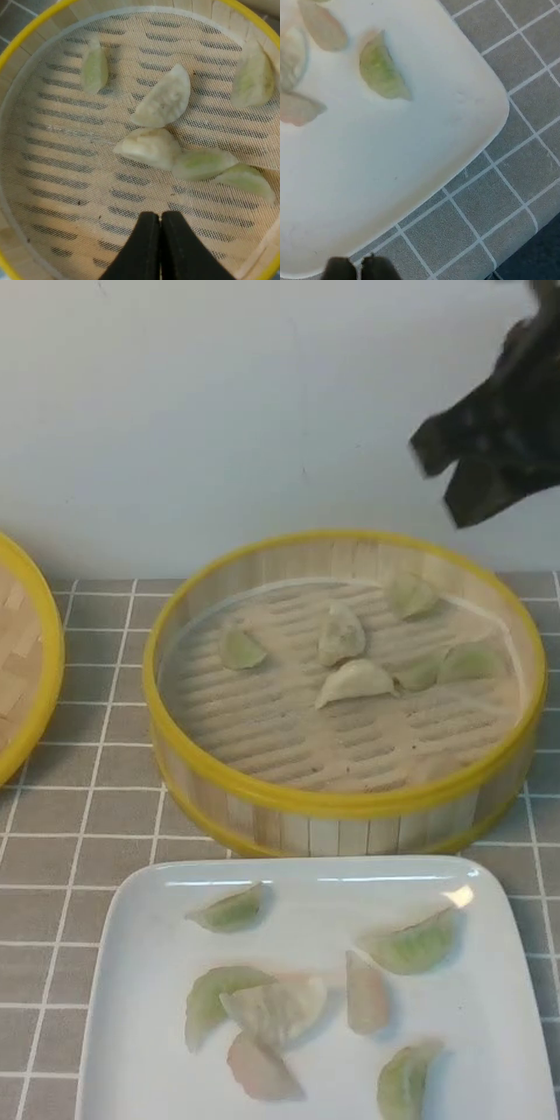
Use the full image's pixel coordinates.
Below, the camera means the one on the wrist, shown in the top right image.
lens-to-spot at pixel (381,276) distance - 10.1 cm
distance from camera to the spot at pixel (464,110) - 41.3 cm
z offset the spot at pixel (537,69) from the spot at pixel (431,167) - 7.5 cm
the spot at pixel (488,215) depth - 40.6 cm
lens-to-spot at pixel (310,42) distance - 38.4 cm
